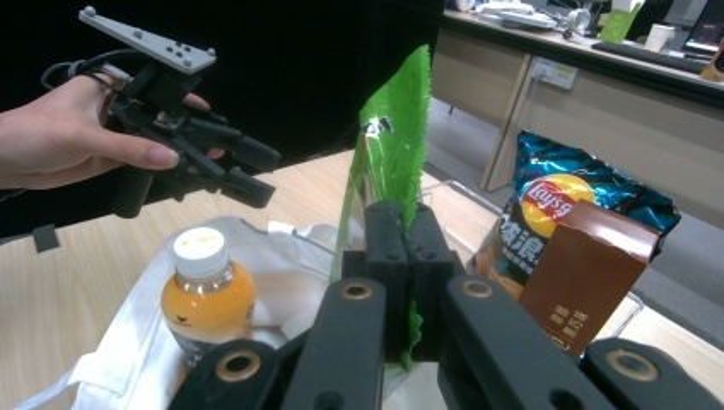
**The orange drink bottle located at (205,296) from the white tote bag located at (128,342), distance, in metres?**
approximately 0.106 m

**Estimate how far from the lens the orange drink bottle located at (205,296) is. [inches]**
approximately 9.0 in

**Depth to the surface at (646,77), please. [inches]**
approximately 34.4 in

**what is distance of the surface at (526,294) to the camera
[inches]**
approximately 10.8 in

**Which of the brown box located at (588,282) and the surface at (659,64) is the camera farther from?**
the surface at (659,64)

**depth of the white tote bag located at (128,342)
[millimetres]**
approximately 280 mm

